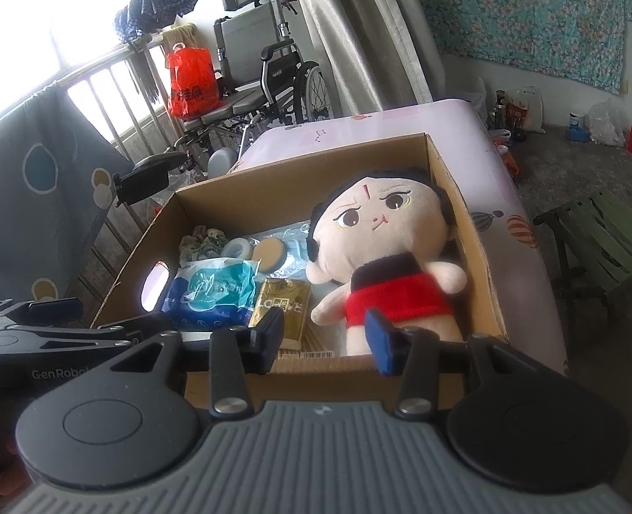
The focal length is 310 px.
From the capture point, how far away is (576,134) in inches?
43.18

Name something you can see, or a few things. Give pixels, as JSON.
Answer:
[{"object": "plush doll", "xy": [386, 261]}]

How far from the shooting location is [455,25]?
1174 mm

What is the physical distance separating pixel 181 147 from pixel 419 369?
1754mm

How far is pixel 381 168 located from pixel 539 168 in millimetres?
1279

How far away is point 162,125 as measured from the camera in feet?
6.57

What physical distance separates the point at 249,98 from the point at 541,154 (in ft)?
4.84

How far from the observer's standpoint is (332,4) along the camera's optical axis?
802mm

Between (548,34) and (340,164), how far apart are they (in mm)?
1524

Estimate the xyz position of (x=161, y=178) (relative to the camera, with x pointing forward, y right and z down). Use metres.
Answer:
(1.189, -0.658, -0.330)

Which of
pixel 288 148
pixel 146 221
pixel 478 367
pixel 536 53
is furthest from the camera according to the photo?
pixel 146 221

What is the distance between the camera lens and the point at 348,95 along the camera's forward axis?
3.586 ft

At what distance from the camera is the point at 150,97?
6.098 feet

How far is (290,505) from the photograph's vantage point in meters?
0.04

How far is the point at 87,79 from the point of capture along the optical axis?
1.30 m

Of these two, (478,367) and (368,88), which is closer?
(478,367)

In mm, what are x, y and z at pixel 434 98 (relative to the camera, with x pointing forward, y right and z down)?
(1011, 445, -592)

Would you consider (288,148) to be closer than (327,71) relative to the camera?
Yes
